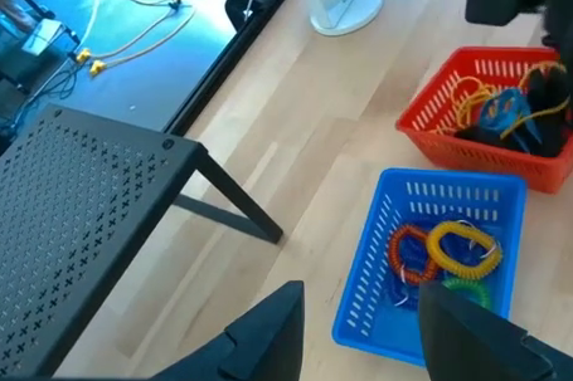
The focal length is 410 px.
If the photo were rotated a quarter turn clockwise, would the blue basket at column 428, row 194 end up nearer the bottom or top? Format: JSON
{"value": "bottom"}
Of the two upright gridlines in a rule-of-thirds overlay, which one, left or right, is more distant from the red basket at column 499, row 66? Format: JSON
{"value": "left"}
